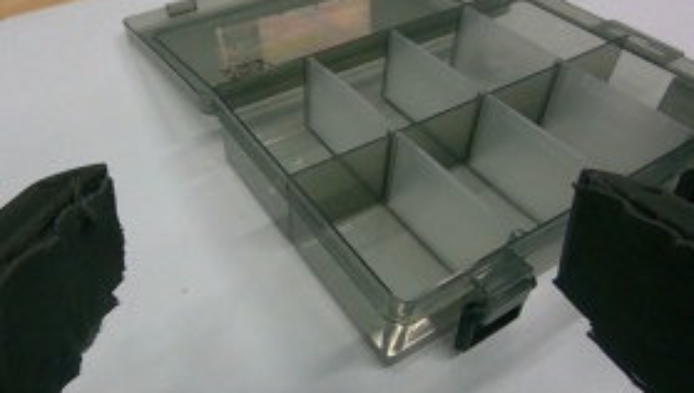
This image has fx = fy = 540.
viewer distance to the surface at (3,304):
59 millimetres
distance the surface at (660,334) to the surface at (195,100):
245 millimetres
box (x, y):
(344,252)
